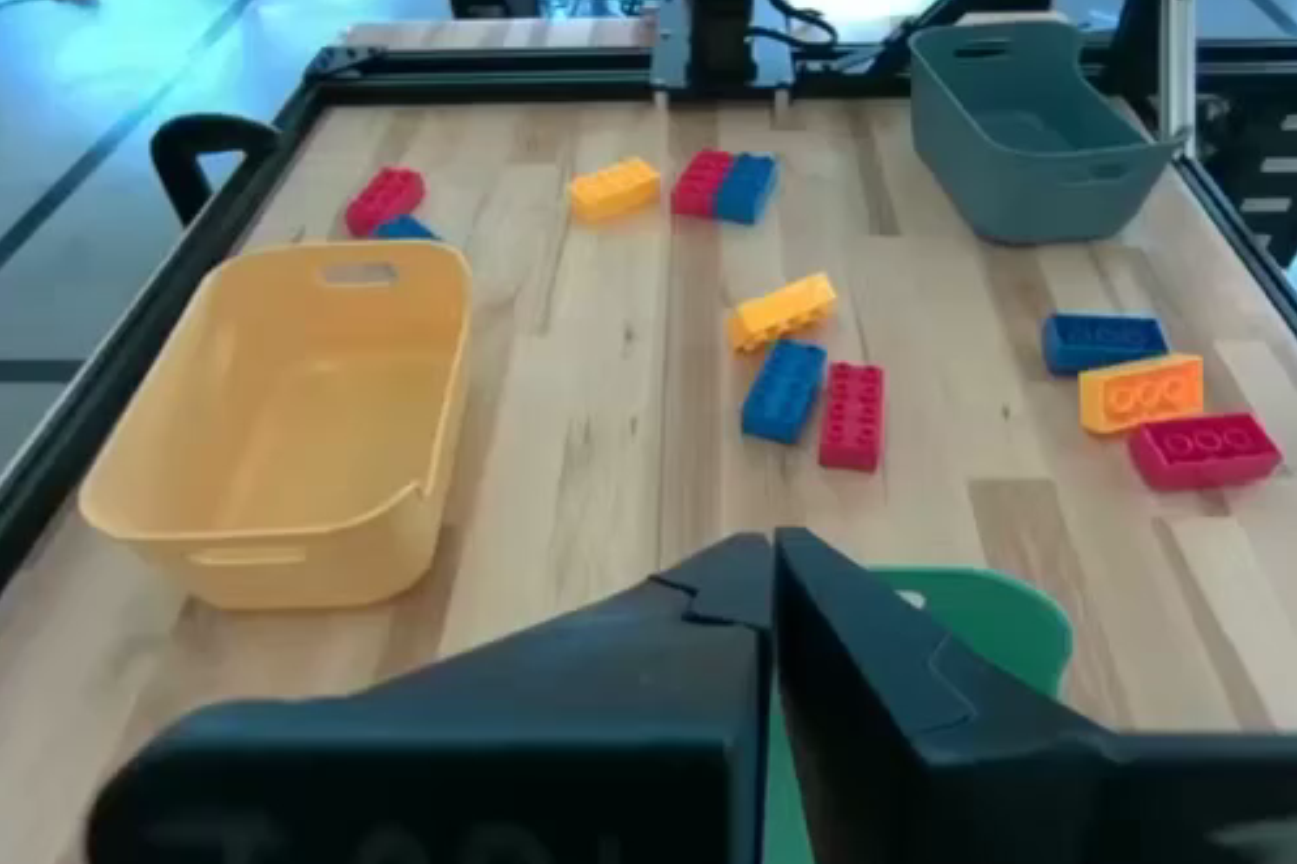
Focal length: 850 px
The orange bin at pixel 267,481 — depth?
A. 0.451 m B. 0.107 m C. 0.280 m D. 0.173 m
A
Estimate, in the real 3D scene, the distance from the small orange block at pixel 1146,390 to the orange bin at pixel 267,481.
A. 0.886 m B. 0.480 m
B
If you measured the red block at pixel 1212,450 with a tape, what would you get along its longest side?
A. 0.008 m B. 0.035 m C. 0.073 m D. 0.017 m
C
